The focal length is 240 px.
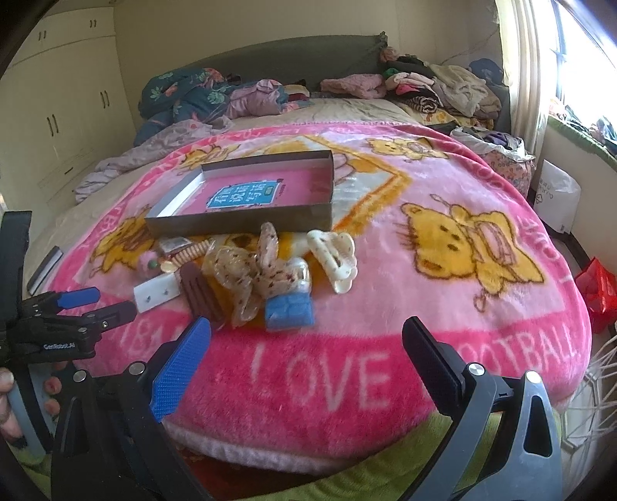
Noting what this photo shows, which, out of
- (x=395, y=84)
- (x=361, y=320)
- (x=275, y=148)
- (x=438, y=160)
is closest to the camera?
(x=361, y=320)

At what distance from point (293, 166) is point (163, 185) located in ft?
1.16

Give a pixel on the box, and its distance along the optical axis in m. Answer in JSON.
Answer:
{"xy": [246, 216], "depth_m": 0.299}

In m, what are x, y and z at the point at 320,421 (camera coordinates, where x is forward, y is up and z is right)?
(0.159, -0.139, 0.012)

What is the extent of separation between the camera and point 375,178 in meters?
0.41

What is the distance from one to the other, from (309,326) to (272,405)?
0.08 metres

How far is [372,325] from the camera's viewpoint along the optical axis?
0.20 meters

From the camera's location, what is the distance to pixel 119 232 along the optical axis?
38.3cm

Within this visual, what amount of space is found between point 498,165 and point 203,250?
1383 millimetres

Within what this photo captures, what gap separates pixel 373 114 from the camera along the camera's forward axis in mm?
965

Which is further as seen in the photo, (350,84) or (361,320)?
(350,84)

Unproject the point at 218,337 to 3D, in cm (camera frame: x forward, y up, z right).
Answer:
(21.6, -8.4, -8.8)

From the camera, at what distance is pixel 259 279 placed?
8.73 inches

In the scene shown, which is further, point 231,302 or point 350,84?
point 350,84

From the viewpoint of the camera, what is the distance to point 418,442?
0.406 ft

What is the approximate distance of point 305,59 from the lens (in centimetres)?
153.7

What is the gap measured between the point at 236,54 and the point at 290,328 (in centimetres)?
240.9

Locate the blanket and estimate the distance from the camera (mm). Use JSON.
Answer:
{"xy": [423, 269], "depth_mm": 242}

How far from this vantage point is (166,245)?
29.4 centimetres
